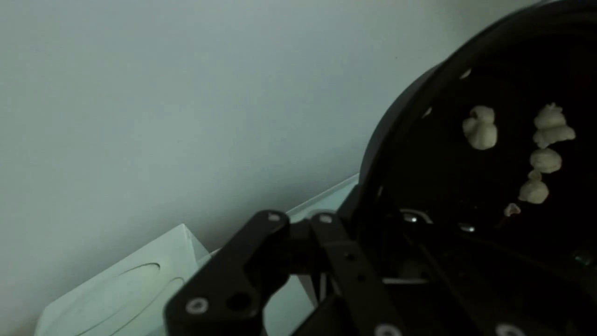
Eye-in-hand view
Tell me the distance from the viewpoint to point 248,52. (in centimeters)
19.8 cm.
Say whether point 310,178 sits closer to the lens than point 155,307 does.
No.
is point 113,98 closer than 10 cm to the camera
No.
is point 122,195 nearer to camera compared to point 17,61
No.
Say the depth of point 246,162. (in centimeters)
23.0 cm.
